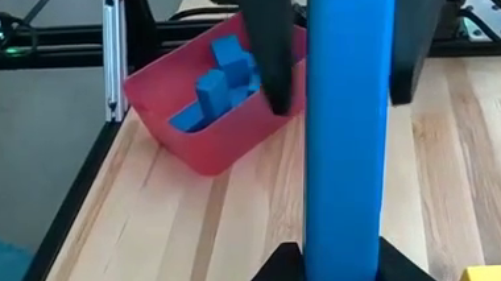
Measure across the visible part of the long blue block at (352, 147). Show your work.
Real size ≈ 1.5 cm
Opposite edges: (307, 146), (384, 148)
Apparent size = √((384 - 307)² + (148 - 146)²) = 77 px
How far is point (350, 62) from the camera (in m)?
0.08
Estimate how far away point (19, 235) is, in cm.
139.1
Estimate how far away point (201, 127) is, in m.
0.43
